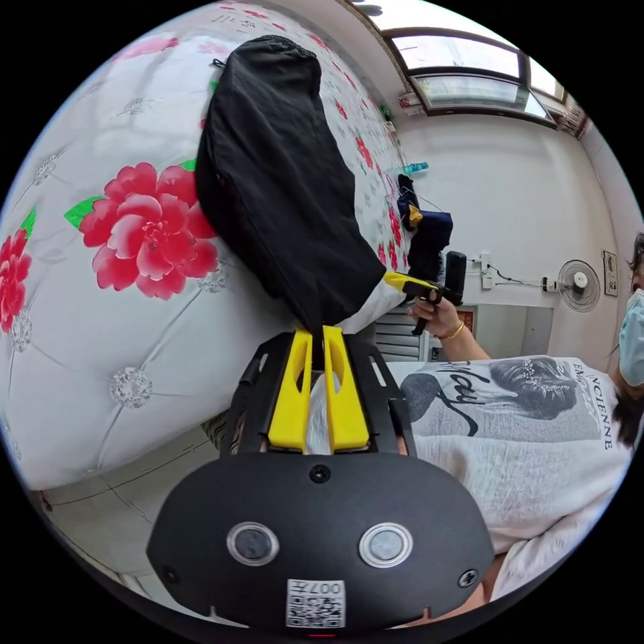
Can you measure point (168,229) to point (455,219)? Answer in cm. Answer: My estimate is 163.9 centimeters.
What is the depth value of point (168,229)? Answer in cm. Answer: About 10.4 centimeters.
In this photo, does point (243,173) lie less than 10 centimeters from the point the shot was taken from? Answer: no
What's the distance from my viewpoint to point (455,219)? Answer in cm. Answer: Close to 106.7 centimeters.
